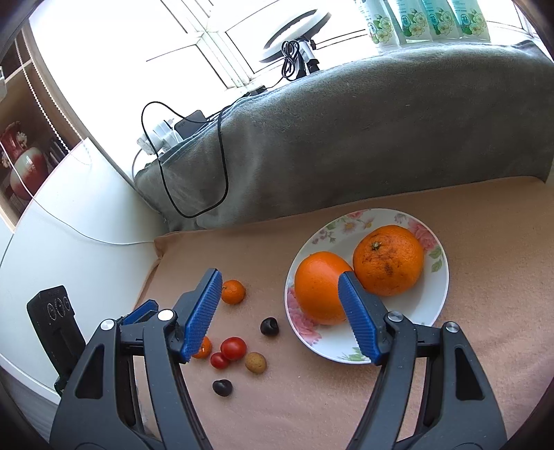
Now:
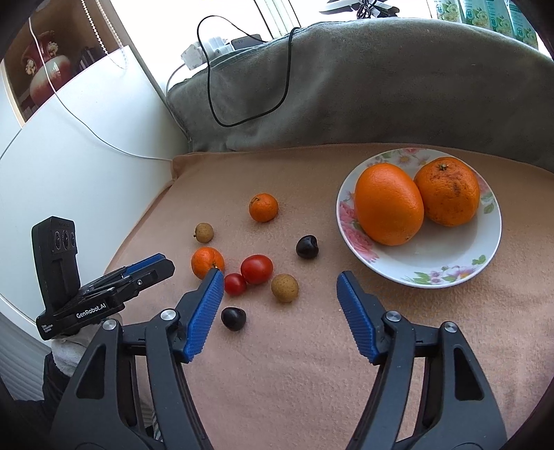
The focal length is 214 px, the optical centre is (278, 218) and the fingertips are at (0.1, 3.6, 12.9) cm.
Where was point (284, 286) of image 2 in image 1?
[254, 363]
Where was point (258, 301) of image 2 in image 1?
[238, 373]
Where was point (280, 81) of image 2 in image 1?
[221, 170]
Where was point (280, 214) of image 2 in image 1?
[248, 295]
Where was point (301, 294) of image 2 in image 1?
[269, 366]
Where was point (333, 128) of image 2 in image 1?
[281, 204]
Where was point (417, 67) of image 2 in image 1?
[345, 129]
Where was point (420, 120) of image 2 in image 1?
[362, 179]
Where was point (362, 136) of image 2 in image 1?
[312, 204]
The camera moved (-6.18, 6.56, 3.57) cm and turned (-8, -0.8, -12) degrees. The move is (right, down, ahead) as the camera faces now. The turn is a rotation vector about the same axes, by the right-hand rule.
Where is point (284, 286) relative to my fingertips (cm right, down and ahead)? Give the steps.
Match in image 1: (254, 363)
Lens distortion: too large to triangulate
Depth: about 18.4 cm
Right of the camera: about 0.6 cm
Down from the camera: about 6.1 cm
From the fingertips = (right, down, depth) - fingertips = (0.6, 6.1, 18.4) - (0.1, 3.6, 12.9) = (0.5, 2.5, 5.5) cm
Would the fingertips close on that exact spot? no
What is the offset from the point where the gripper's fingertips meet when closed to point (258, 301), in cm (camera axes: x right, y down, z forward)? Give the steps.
Match in image 1: (238, 373)
Lens distortion: too large to triangulate
Depth: about 20.4 cm
Right of the camera: about -2.0 cm
Down from the camera: about 8.4 cm
From the fingertips = (right, down, depth) - fingertips = (-2.0, 8.4, 20.4) - (0.1, 3.6, 12.9) = (-2.1, 4.8, 7.5) cm
Would the fingertips close on that exact spot? no
